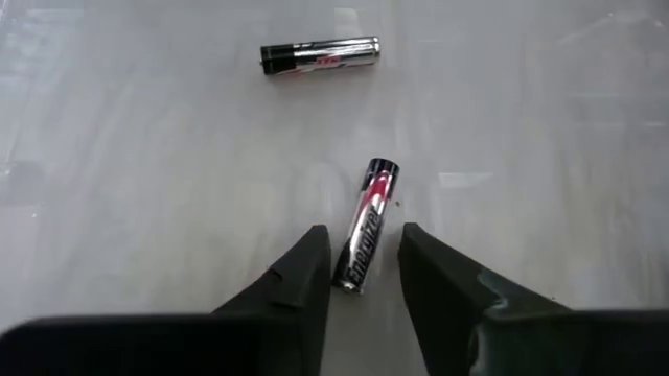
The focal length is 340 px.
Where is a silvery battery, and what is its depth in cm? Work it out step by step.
Pixel: (379, 182)
Opposite edges: (345, 291), (387, 159)
Span in the image = √((387 - 345)² + (291 - 159)²) = 139 px
Actual span ≈ 4.3 cm
Distance from the camera = focal length × actual span / span in the image = 340 × 4.3 / 139 = 10.5 cm
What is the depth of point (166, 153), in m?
0.112
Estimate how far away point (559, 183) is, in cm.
11.8
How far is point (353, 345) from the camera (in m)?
0.099
